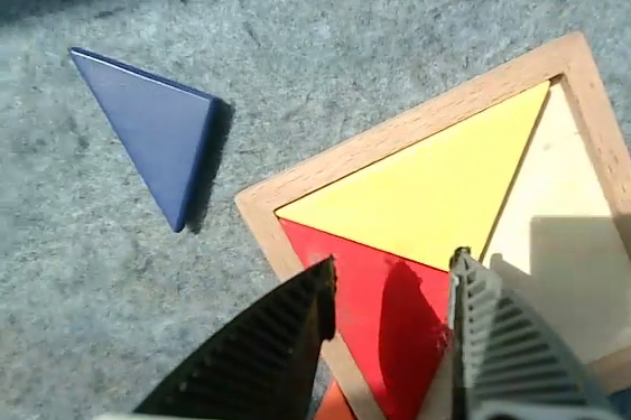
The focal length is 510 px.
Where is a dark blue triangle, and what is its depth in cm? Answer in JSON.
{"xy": [160, 118], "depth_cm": 16.0}
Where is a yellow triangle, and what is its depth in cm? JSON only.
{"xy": [429, 199], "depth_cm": 16.6}
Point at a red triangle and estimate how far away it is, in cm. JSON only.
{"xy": [392, 299], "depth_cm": 17.3}
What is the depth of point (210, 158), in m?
0.172
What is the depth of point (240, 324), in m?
0.102
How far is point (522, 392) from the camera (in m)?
0.082
